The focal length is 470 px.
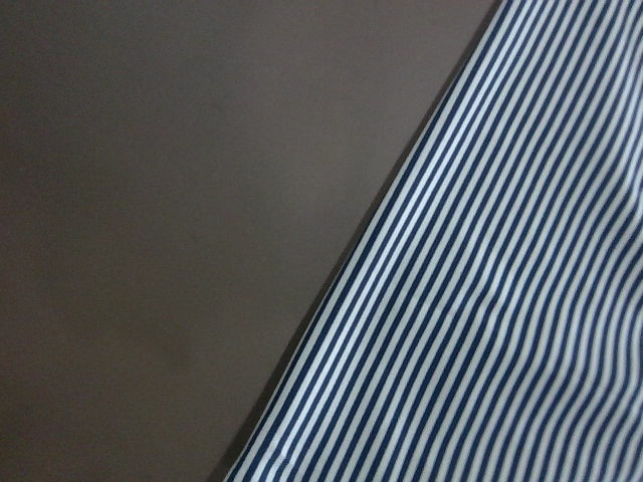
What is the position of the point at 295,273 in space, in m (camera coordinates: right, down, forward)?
(-0.011, 0.013, 0.201)

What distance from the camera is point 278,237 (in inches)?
7.96

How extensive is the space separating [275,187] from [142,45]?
89 millimetres

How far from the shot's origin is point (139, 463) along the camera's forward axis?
0.188 meters

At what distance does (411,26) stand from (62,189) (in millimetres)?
172

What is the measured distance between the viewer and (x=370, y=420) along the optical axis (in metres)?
0.200

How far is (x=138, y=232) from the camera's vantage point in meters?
0.200

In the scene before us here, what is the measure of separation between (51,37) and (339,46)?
0.424 ft

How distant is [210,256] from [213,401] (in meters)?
0.060

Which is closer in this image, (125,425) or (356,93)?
(125,425)

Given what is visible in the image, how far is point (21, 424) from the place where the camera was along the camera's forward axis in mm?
188

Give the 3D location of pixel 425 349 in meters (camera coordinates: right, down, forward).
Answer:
(0.046, 0.047, 0.206)

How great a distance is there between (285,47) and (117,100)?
79 millimetres

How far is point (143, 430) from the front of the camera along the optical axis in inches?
7.48

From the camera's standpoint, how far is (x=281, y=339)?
0.197 m

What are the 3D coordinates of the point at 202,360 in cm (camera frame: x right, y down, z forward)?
(-5.0, 4.9, 19.4)

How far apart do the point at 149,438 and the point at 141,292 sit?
59 millimetres

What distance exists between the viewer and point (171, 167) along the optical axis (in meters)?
0.204

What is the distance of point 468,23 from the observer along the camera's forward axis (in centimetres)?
21.9
